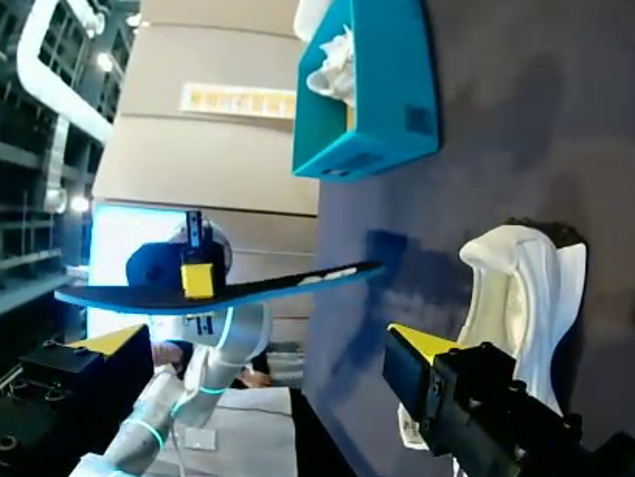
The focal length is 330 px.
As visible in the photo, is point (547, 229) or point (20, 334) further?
point (20, 334)

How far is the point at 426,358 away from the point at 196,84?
7.961 ft

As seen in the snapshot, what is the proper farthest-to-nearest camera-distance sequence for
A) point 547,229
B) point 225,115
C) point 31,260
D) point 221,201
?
point 31,260, point 225,115, point 221,201, point 547,229

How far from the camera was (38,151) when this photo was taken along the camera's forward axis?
422.1 cm

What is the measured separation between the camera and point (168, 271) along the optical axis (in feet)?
1.087

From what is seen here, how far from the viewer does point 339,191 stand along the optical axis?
2.769ft

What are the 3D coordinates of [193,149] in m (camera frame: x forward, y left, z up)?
(1.991, 0.813, 0.582)

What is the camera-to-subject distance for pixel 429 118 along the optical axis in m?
0.445

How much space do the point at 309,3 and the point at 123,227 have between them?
5.352 feet

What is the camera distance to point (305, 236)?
2122mm

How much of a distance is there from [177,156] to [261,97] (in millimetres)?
744

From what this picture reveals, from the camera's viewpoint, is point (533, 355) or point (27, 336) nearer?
point (533, 355)

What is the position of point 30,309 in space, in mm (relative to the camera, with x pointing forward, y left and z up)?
(4302, 5308, -1530)

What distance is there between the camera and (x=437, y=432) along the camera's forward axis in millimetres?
74

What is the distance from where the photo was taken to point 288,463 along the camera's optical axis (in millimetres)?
878

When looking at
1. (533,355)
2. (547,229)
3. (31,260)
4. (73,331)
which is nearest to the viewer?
(533,355)

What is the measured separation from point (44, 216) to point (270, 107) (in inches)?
223.64

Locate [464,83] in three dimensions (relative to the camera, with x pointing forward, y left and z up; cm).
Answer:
(38.6, -21.3, 20.7)

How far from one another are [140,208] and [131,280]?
161.8cm

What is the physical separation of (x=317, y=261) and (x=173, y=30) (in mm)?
2224

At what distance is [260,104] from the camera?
216.5cm

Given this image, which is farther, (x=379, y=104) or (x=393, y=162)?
(x=393, y=162)

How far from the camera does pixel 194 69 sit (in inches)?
80.20
